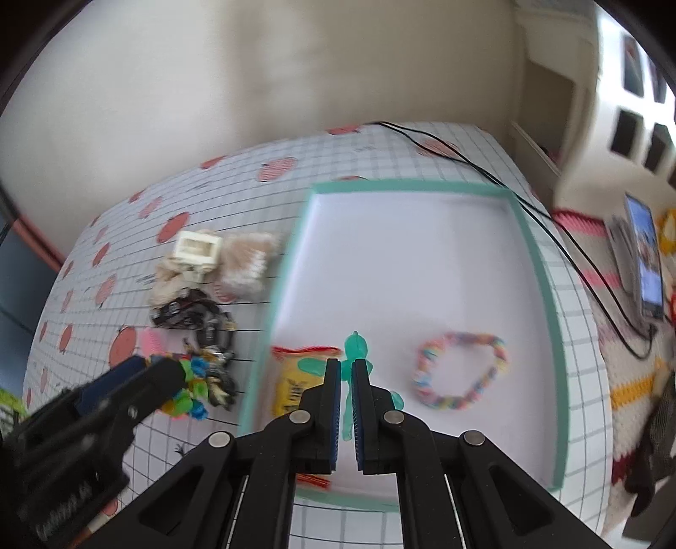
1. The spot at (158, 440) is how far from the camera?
around 7.3 inches
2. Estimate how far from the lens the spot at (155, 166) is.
around 20.6 inches
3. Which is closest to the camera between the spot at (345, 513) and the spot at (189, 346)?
the spot at (345, 513)
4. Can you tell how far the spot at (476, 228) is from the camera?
around 9.5 inches
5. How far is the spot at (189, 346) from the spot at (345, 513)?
around 7.9 inches
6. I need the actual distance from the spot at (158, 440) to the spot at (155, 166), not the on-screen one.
around 27.8 inches
